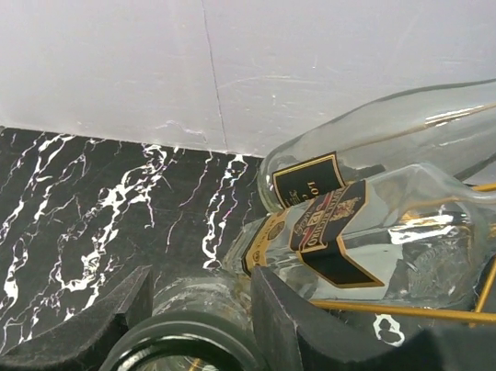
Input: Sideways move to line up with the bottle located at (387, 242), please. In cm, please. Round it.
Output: Approximately 10 cm right.
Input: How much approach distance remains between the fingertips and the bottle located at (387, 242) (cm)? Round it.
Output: Estimated 4 cm.
